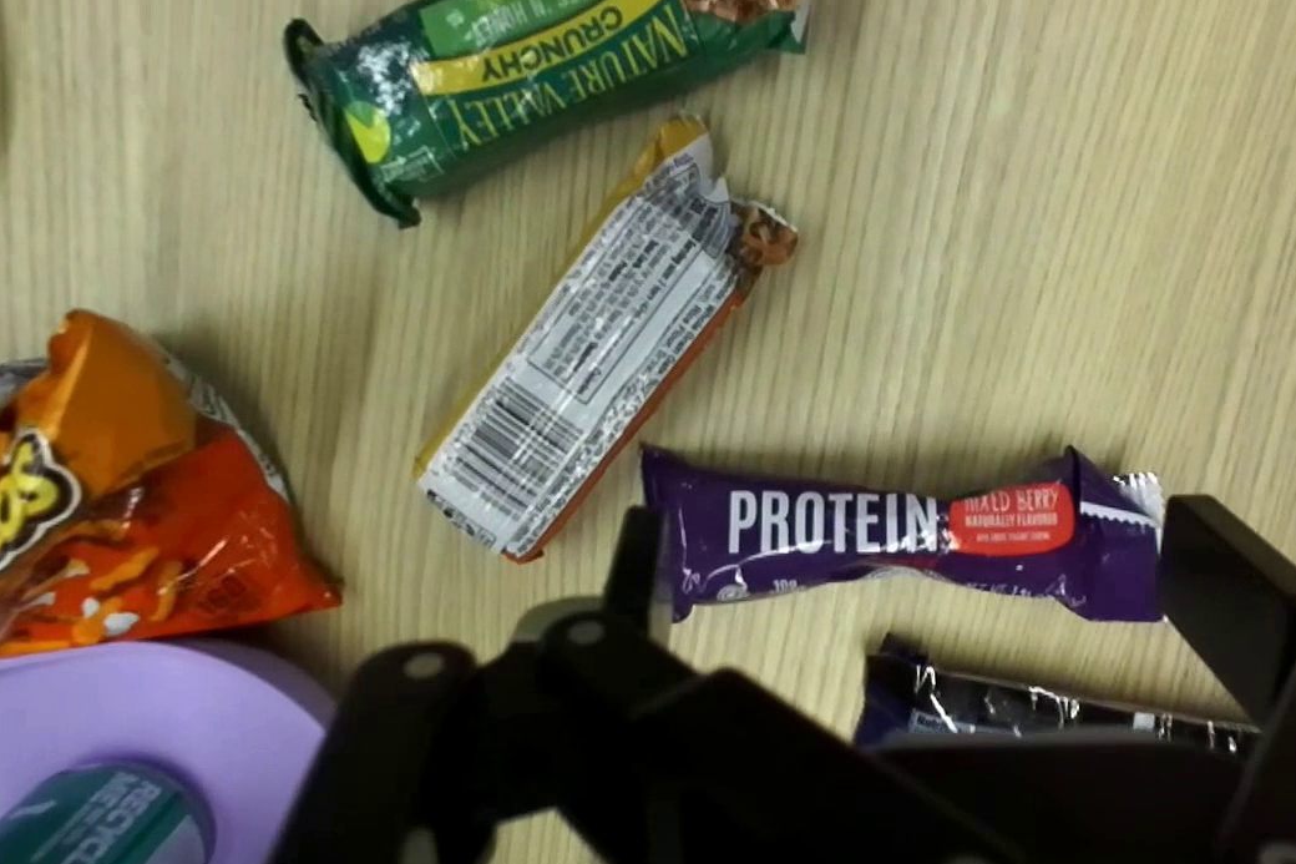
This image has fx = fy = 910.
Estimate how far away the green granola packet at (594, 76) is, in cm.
21.9
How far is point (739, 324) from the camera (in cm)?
25.7
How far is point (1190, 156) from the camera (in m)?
0.247
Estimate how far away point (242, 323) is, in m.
0.256
